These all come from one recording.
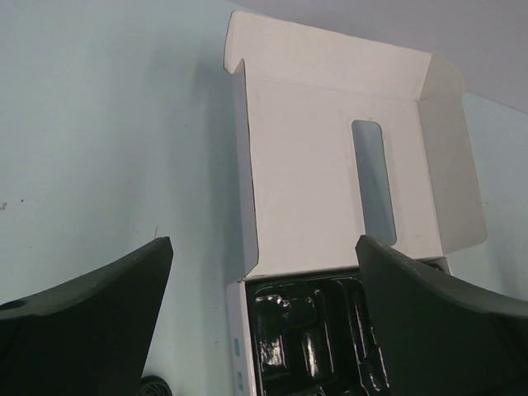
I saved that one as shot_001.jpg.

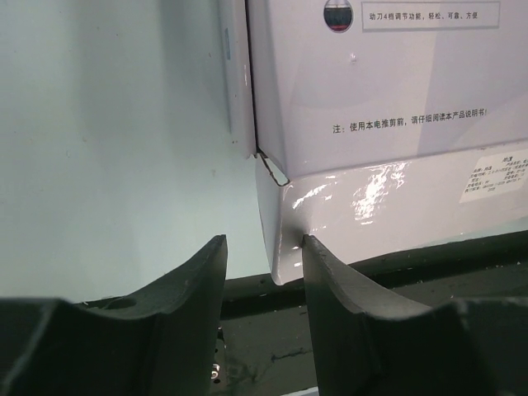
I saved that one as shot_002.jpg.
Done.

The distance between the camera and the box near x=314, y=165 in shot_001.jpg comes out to thirty-five centimetres.
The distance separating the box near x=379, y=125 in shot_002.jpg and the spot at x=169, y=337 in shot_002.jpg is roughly fourteen centimetres.
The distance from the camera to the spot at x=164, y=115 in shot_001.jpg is thirty-nine centimetres.
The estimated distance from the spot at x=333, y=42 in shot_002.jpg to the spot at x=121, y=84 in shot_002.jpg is thirteen centimetres.
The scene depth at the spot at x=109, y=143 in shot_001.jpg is thirty-five centimetres.
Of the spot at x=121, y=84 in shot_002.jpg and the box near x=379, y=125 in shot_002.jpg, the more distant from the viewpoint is the spot at x=121, y=84 in shot_002.jpg.
